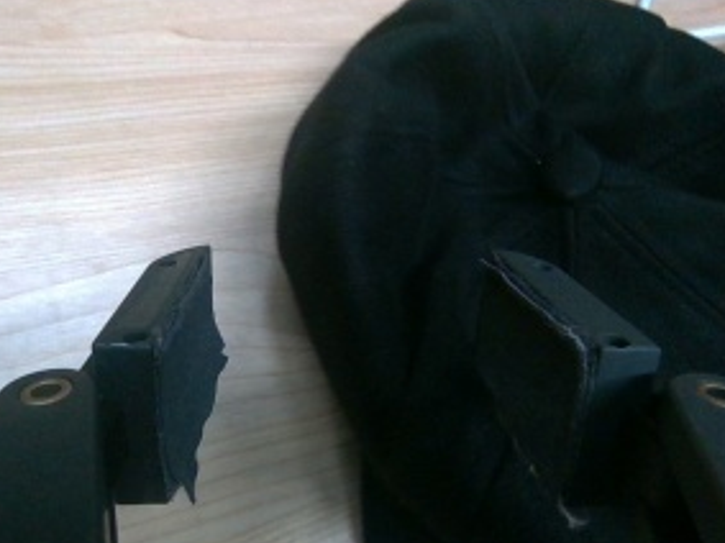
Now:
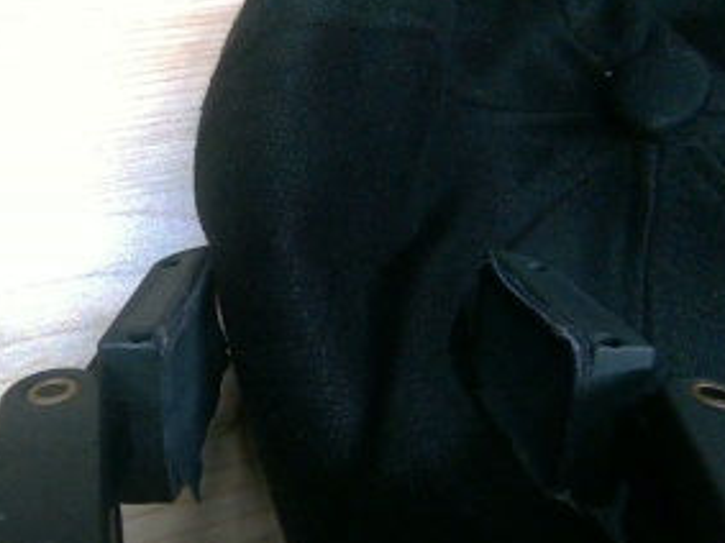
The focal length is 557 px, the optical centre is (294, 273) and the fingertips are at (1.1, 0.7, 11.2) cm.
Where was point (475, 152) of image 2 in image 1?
[455, 213]
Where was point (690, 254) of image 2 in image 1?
[601, 281]
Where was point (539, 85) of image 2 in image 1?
[494, 170]
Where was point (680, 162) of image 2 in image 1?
[588, 219]
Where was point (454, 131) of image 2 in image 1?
[441, 199]
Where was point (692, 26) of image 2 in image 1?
[590, 132]
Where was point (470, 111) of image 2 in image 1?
[450, 187]
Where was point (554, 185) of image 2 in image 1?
[509, 236]
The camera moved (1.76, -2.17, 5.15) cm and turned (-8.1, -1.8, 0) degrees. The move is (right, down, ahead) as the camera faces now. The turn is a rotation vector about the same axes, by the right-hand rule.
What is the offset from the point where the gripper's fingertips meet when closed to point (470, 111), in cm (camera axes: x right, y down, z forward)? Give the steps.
Match in image 1: (450, 187)
Lens distortion: small
Corrected for the turn = (450, 187) rotated by (8.1, 1.8, 0) degrees = (475, 103)
Disparity in y = 103 - 111 = -8 px, too small to triangulate
Depth ≈ 14.5 cm
Right of the camera = (x - centre x) × depth / focal length = (470 - 294) × 14.5 / 557 = 4.6 cm
Down from the camera = (y - centre y) × depth / focal length = (111 - 273) × 14.5 / 557 = -4.2 cm
From the fingertips = (right, down, depth) - fingertips = (4.6, -4.2, 14.5) - (1.1, 0.7, 11.2) = (3.5, -4.9, 3.3) cm
Is that point where the fingertips would close? no
